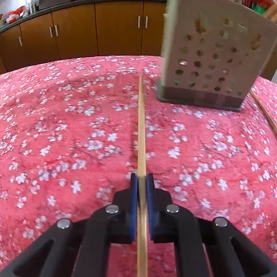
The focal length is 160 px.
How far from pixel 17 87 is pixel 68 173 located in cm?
23.1

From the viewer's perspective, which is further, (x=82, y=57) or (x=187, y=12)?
(x=82, y=57)

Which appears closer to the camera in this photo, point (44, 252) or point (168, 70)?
point (44, 252)

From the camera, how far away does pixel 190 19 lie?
4.27 inches

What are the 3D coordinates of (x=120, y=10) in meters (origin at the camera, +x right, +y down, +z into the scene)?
(-0.144, -0.991, 0.908)

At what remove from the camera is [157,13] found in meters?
0.930

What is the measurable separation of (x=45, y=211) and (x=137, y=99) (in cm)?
16.1

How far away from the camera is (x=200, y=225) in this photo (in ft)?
0.224

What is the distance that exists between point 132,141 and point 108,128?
3.0cm

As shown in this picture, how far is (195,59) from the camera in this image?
0.146 metres

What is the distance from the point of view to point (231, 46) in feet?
0.405

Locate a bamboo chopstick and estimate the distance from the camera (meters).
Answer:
(141, 126), 0.160 meters

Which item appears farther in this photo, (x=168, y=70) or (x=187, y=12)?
(x=168, y=70)

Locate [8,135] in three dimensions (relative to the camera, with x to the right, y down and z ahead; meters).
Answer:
(-0.169, -0.004, 0.152)

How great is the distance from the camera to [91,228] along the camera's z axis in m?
0.062

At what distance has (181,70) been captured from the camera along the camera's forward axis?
161 millimetres

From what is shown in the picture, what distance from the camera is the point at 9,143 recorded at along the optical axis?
0.145m

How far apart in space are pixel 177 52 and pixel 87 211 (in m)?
0.171
